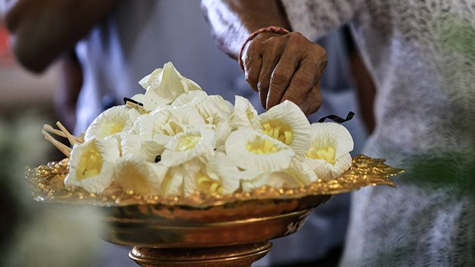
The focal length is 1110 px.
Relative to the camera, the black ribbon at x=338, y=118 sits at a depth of 124 centimeters.
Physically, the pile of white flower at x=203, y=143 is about 27 centimeters in length.
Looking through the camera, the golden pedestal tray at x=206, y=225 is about 105 centimeters away.
